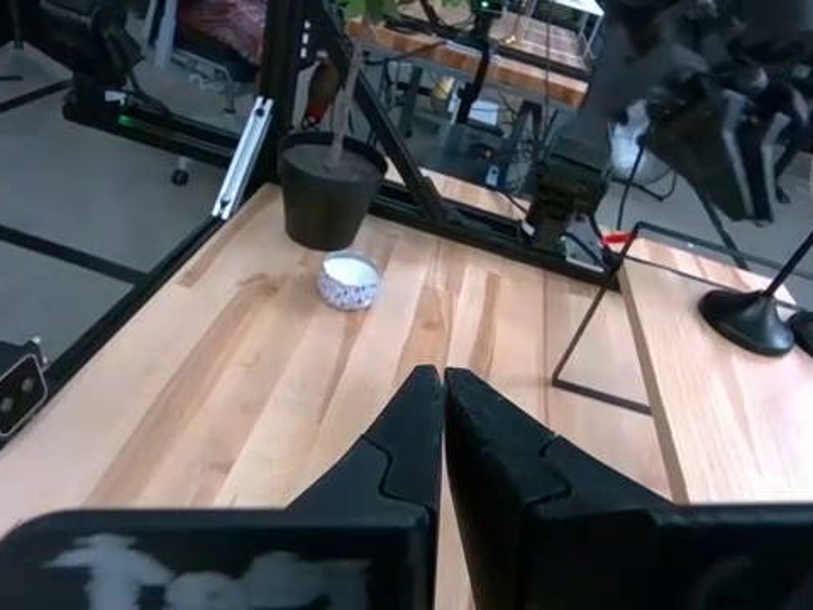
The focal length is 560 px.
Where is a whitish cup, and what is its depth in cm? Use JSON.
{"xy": [348, 282], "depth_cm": 53.1}
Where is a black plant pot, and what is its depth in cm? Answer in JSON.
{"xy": [327, 190], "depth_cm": 56.0}
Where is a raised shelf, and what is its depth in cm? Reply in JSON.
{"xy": [776, 443], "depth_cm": 31.7}
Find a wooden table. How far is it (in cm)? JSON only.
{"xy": [202, 407], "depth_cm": 41.9}
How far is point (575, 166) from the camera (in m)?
0.63
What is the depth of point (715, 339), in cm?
39.0
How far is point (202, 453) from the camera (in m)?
0.39
